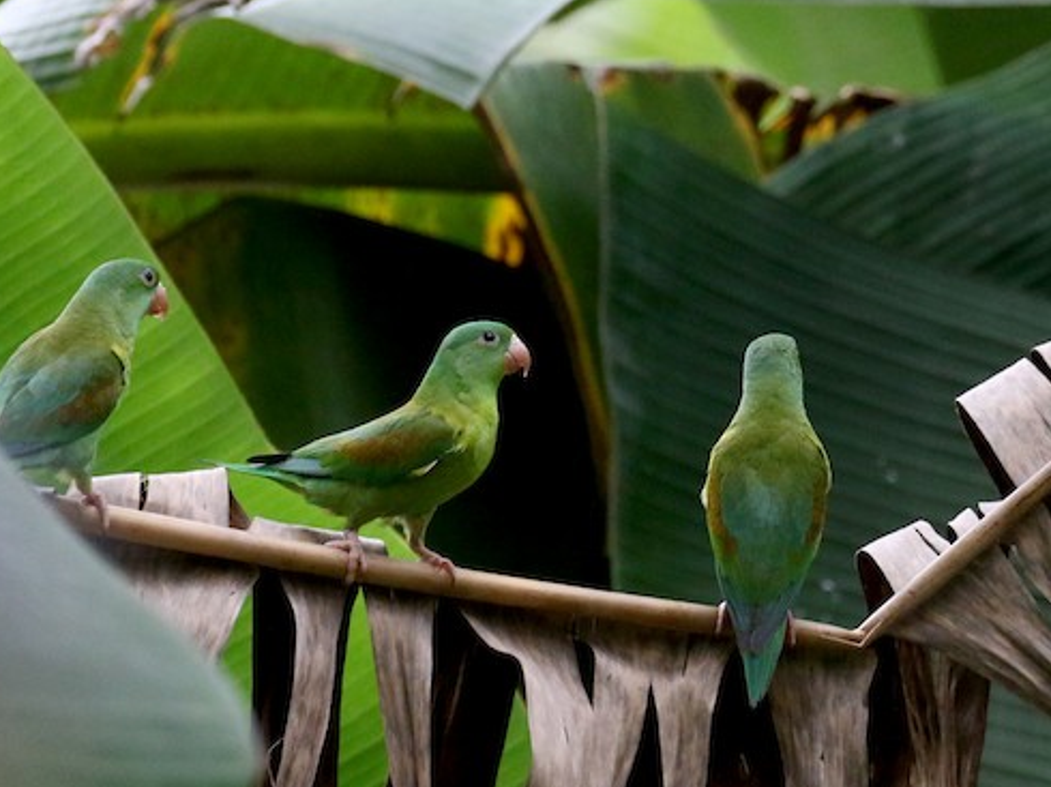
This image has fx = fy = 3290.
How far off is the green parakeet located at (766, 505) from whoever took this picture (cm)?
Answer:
159 cm
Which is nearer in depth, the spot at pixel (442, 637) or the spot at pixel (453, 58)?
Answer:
The spot at pixel (442, 637)
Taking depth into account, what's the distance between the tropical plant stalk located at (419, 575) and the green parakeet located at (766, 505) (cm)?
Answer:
17 cm
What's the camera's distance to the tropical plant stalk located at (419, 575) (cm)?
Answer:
157 cm
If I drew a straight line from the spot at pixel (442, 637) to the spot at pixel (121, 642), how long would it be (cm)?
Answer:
46 cm
